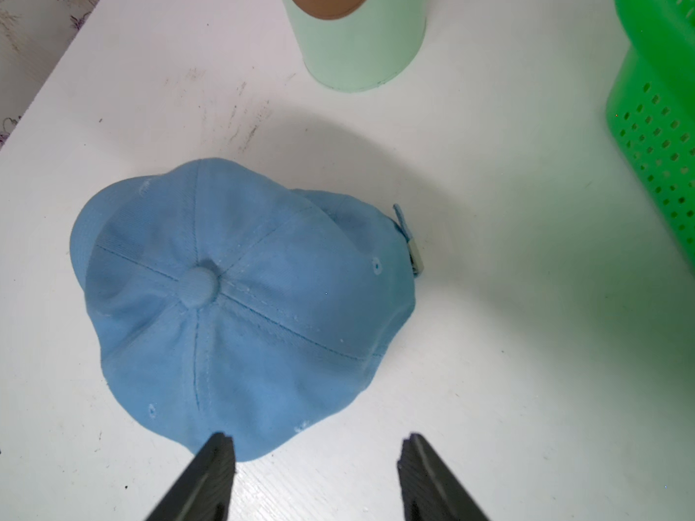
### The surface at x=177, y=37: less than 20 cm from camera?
nope

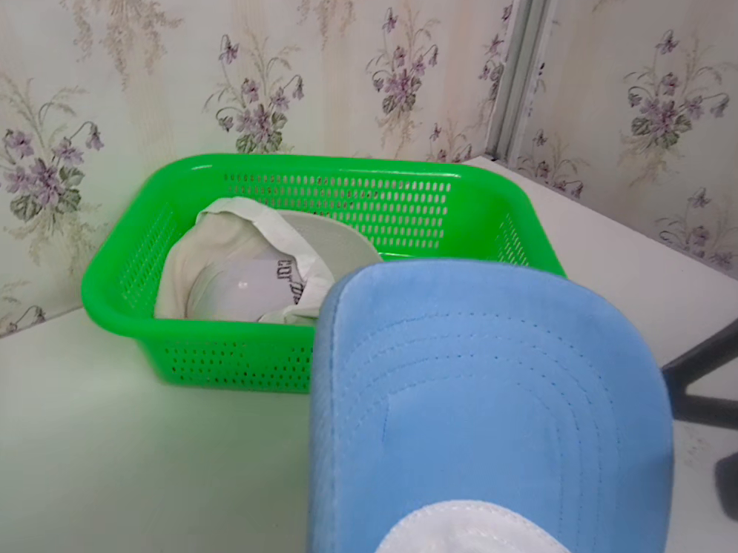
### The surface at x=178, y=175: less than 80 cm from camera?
yep

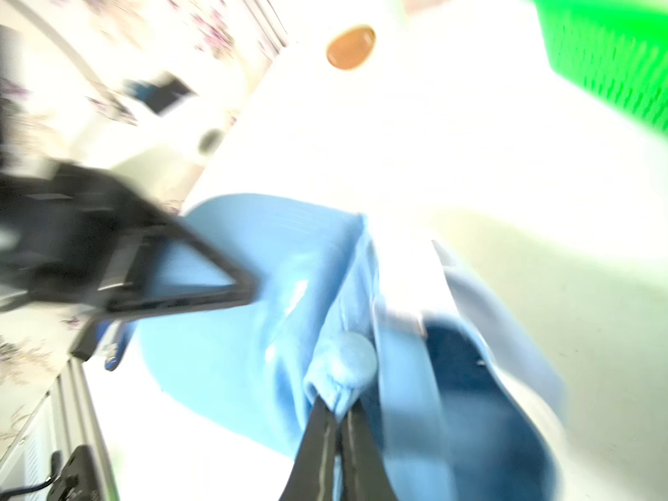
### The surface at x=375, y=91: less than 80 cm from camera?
yep

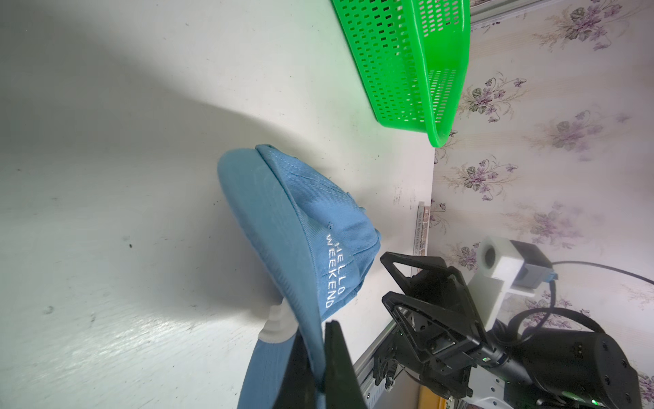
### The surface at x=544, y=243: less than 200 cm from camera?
yep

